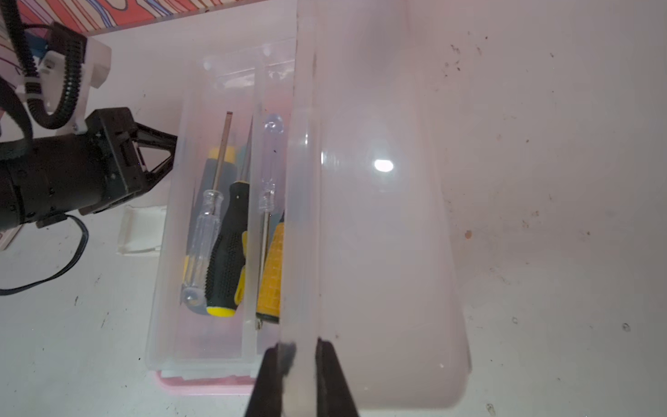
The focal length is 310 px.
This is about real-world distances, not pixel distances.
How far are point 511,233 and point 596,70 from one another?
0.205m

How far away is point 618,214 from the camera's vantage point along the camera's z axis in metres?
0.314

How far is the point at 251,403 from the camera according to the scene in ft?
0.234

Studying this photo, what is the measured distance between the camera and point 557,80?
1.201 ft

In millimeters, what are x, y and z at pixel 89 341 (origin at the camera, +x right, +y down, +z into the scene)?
(-292, 148, 342)

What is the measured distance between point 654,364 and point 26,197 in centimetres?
47.8

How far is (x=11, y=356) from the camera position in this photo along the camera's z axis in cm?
35.0

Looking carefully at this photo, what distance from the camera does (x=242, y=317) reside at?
9.20 inches

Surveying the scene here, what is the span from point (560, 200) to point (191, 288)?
1.138 feet

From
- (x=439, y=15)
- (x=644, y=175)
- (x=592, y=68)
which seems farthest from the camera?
(x=439, y=15)

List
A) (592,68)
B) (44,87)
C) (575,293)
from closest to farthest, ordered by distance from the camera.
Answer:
(44,87)
(575,293)
(592,68)

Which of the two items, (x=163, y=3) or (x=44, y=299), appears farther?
(x=163, y=3)

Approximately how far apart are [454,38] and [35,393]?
65.5cm

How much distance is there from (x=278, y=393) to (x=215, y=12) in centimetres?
60.6

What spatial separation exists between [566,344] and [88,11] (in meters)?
0.877

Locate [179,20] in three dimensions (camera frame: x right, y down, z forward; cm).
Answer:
(-28.7, -32.7, 51.8)

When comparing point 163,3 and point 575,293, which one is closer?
point 575,293

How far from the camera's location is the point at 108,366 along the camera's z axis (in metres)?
0.330

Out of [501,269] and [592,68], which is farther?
[592,68]

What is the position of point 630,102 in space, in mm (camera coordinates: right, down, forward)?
(297, -102, 346)

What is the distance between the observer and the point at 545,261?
30.9 cm

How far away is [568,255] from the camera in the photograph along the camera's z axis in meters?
0.308

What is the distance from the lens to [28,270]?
38.7cm
